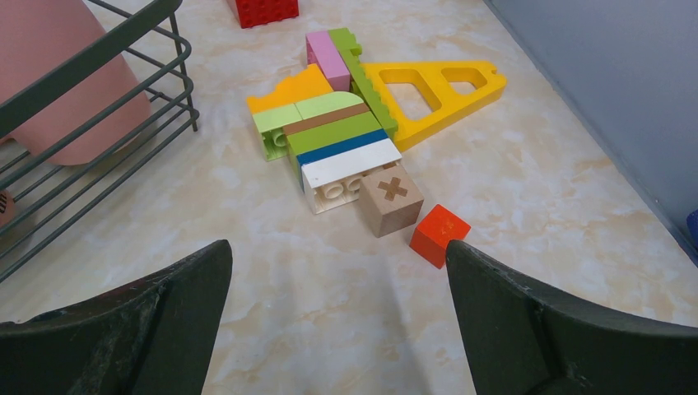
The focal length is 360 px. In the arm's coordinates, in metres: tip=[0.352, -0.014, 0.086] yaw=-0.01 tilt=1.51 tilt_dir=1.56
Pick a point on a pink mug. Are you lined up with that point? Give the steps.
Pink mug: at (49, 28)
Where the gripper would land if it went straight down: (340, 311)
Offset right in the image ≈ -0.144 m
Offset up in the image ≈ 0.100 m
Image right, in the arm's axes = (cos(yaw), sin(yaw)) = (cos(-0.01), sin(-0.01)) = (1.000, -0.010)
Image up, in the arm's axes = (-sin(yaw), cos(yaw)) = (0.010, 1.000)
Move = offset right × image right + offset up × image up = -0.144 × (1.000, -0.010) + 0.100 × (0.010, 1.000) = (-0.143, 0.101) m
New position = tip + move = (0.352, -0.014) + (-0.143, 0.101) = (0.209, 0.087) m
Distance to move = √((-0.143)² + 0.101²) = 0.175 m
Lined up (within 0.02 m)? 0.175 ≥ 0.02, so no
